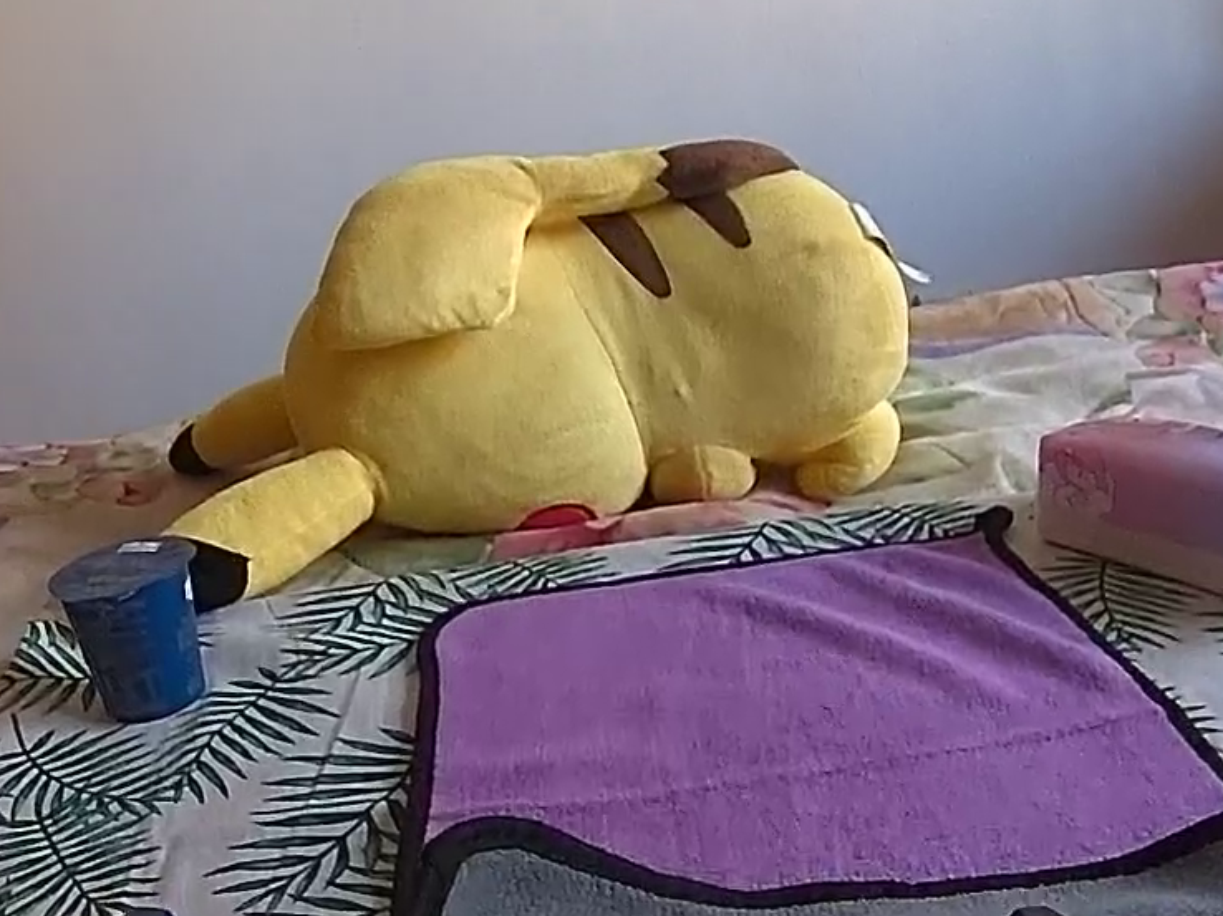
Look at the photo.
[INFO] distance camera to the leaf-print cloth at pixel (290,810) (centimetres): 44.4
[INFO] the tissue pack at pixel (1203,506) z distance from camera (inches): 20.2
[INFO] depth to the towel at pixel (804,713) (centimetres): 46.1
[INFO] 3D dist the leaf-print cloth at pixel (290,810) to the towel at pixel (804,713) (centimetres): 19.5
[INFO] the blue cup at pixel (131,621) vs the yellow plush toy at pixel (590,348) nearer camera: blue cup
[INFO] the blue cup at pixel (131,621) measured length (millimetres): 80
